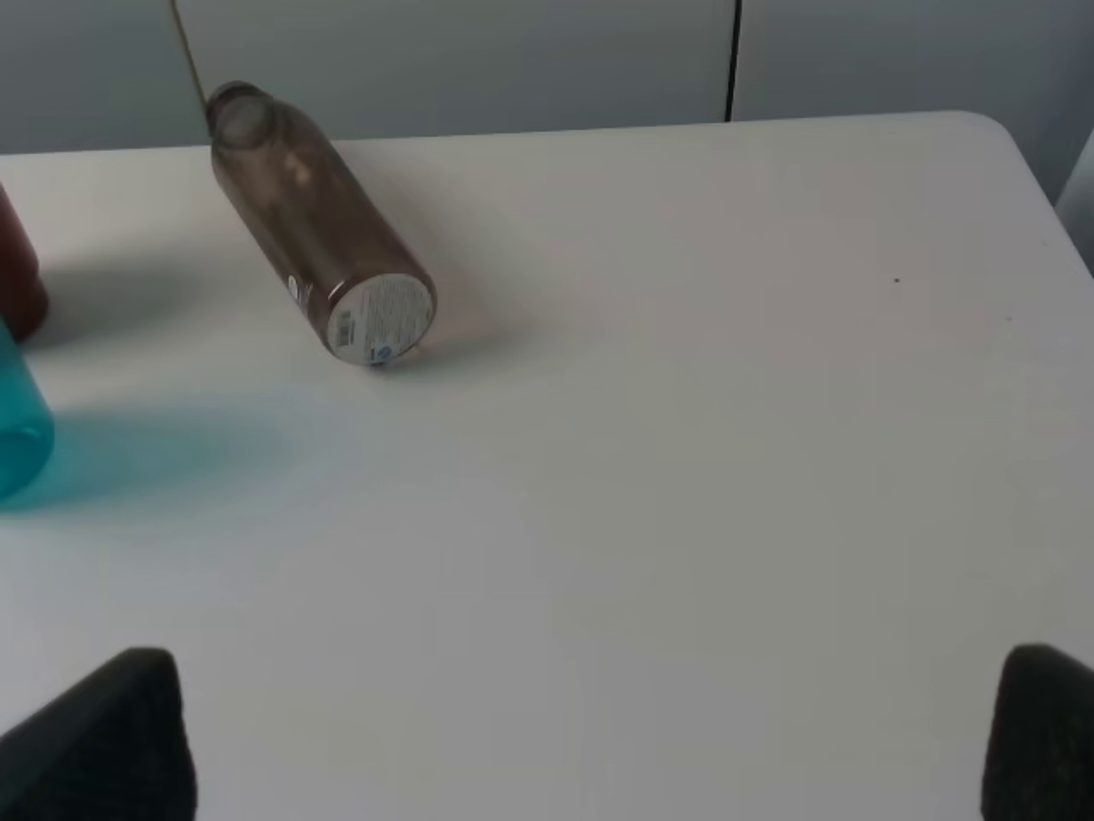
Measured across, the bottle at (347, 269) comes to 5.7 centimeters.
